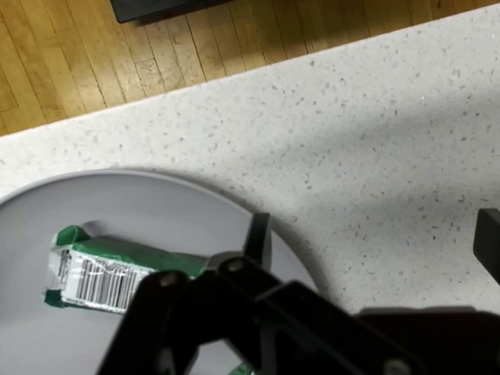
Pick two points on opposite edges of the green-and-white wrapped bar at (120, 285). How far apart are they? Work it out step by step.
Real size ≈ 4.3 cm
Endpoints: (114, 313), (132, 242)
Size in the image = √((132 − 114)² + (313 − 242)²) = 73 px
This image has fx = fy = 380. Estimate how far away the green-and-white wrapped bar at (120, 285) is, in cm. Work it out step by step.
Distance from the camera = focal length × real size ÷ size in the image = 380 × 4.3 ÷ 73 = 22.4 cm
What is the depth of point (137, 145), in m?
0.23
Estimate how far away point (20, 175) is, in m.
0.24
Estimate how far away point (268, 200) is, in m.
0.24
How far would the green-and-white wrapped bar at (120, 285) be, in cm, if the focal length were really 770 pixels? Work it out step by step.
Distance from the camera = focal length × real size ÷ size in the image = 770 × 4.3 ÷ 73 = 45.4 cm
